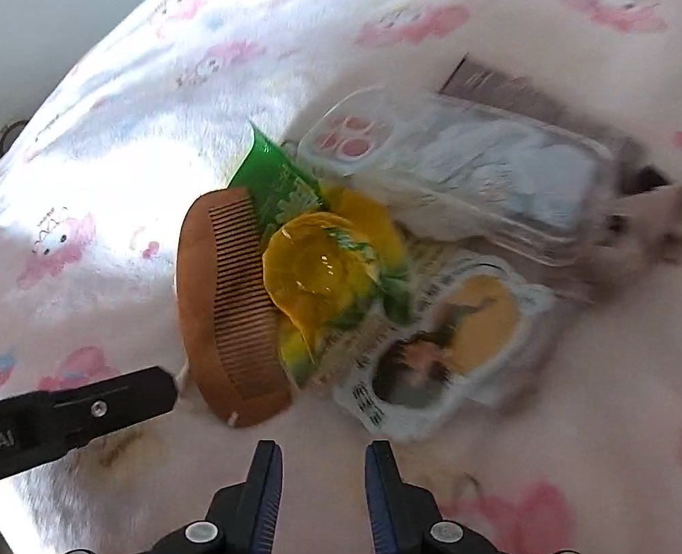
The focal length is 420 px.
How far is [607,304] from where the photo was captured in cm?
14.9

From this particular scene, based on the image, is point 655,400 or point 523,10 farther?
point 523,10

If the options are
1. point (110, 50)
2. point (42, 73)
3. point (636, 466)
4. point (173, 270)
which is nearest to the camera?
point (636, 466)

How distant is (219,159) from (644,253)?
0.235m

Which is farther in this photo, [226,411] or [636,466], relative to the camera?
[226,411]

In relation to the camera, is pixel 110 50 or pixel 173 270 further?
pixel 110 50

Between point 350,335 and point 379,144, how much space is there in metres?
0.093

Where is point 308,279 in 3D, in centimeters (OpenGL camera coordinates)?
(-1.3, -0.1, -16.9)

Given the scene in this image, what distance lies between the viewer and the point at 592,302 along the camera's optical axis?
15.2 centimetres

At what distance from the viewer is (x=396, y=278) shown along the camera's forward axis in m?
0.165

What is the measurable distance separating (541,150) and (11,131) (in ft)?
5.651

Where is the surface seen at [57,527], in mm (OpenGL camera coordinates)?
(-132, -110, -134)

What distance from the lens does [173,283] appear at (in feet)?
0.735

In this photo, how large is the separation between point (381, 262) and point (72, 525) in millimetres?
181

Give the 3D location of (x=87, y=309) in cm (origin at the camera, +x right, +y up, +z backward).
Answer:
(-15.7, -1.5, -22.6)

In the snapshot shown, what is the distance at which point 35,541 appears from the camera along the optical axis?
0.132 metres

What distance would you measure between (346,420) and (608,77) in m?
0.256

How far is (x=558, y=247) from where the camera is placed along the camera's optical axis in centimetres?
15.2

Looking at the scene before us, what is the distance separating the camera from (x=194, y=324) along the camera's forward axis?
7.21 inches

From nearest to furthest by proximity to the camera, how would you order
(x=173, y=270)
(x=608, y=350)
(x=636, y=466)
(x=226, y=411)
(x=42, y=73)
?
(x=636, y=466) → (x=608, y=350) → (x=226, y=411) → (x=173, y=270) → (x=42, y=73)

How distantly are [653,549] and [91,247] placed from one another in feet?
1.157

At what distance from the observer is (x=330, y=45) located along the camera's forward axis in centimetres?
28.0

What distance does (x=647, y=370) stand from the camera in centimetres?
13.1
